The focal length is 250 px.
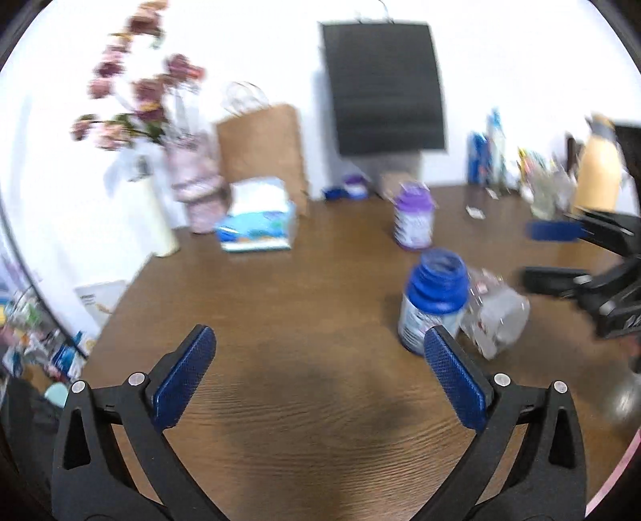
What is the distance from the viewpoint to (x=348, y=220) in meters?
0.52

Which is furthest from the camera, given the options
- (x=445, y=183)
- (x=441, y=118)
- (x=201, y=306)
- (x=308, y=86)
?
(x=445, y=183)

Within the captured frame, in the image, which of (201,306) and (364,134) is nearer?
(201,306)

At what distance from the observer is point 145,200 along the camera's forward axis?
42.9cm

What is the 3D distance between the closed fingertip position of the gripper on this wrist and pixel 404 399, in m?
0.14

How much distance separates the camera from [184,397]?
0.235ft

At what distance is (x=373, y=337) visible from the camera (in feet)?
0.86

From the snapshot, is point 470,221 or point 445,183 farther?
point 445,183

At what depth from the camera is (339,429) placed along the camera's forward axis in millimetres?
177

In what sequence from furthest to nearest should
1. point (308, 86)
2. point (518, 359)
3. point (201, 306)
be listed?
point (308, 86) → point (201, 306) → point (518, 359)

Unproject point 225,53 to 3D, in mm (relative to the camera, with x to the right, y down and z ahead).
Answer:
(-235, -505, 431)

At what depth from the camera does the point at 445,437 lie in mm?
149

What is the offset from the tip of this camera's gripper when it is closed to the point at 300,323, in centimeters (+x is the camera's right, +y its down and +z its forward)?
(-2.2, 4.8, 16.3)

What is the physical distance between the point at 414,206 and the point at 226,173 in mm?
442

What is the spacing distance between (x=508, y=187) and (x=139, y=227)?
1.20 meters

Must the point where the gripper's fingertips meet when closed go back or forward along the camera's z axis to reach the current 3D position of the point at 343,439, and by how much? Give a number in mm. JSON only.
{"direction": "forward", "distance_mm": 38}

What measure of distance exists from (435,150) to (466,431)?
1.761 feet

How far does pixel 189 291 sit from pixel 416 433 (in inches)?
14.96

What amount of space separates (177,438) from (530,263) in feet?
1.81

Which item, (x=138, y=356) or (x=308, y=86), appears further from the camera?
(x=308, y=86)

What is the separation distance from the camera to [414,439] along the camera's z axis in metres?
0.16

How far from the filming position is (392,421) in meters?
0.17

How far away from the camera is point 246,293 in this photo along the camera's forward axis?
0.35m

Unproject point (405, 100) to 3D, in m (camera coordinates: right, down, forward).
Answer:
(0.185, -0.330, 0.431)

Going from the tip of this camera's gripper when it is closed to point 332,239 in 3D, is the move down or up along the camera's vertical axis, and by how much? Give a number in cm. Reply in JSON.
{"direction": "up", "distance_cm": 6.4}

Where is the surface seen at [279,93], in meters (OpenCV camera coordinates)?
(-0.098, -0.398, 0.512)

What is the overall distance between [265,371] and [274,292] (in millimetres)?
132
